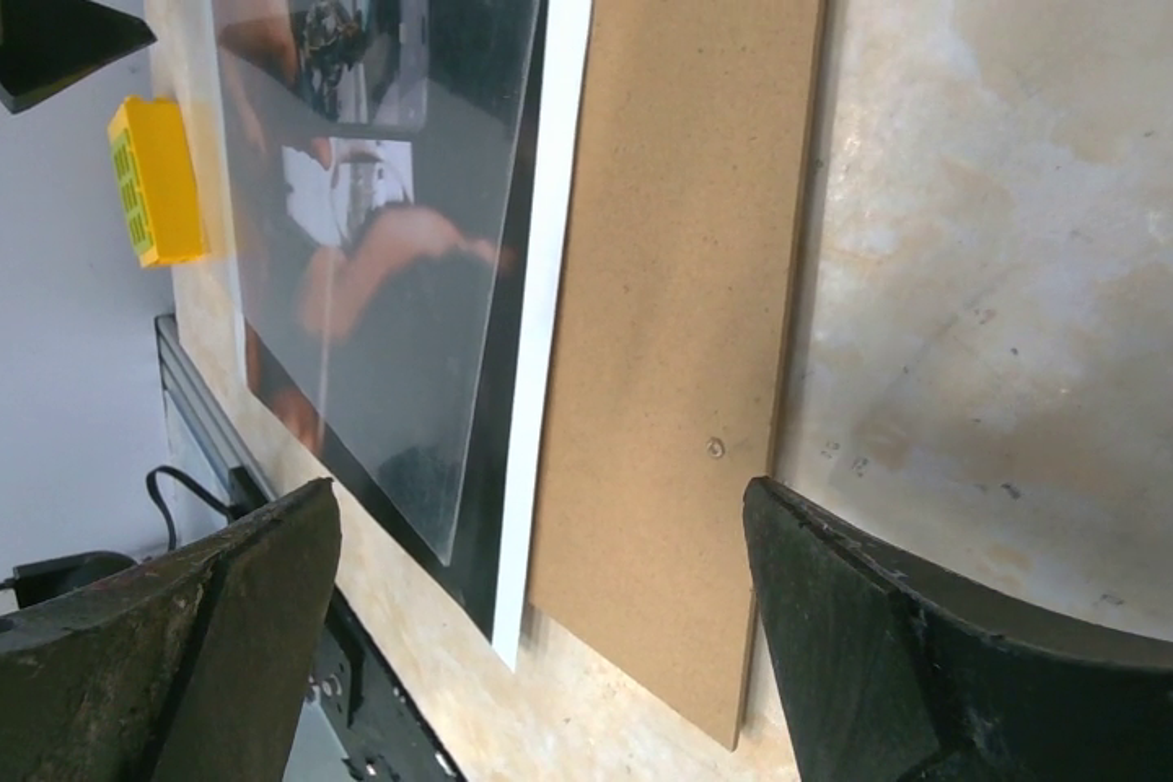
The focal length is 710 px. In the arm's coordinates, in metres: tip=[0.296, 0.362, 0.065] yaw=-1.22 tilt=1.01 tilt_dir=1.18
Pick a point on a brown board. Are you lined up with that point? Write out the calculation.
Brown board: pixel (701, 69)
Spot straight below the gripper: (681, 447)
Offset right in the image ≈ 0.004 m
Offset up in the image ≈ 0.087 m
Image right, in the arm's axes = (cos(yaw), sin(yaw)) = (cos(-1.22), sin(-1.22)) = (0.344, -0.939)
Image up, in the arm's axes = (-sin(yaw), cos(yaw)) = (0.939, 0.344)
Move = offset right × image right + offset up × image up = 0.004 × (0.344, -0.939) + 0.087 × (0.939, 0.344) = (0.083, 0.026) m
New position = tip + move = (0.296, 0.362) + (0.083, 0.026) = (0.379, 0.388) m
Length of the move = √(0.083² + 0.026²) = 0.087 m
Lined up (within 0.02 m)? 0.087 ≥ 0.02, so no
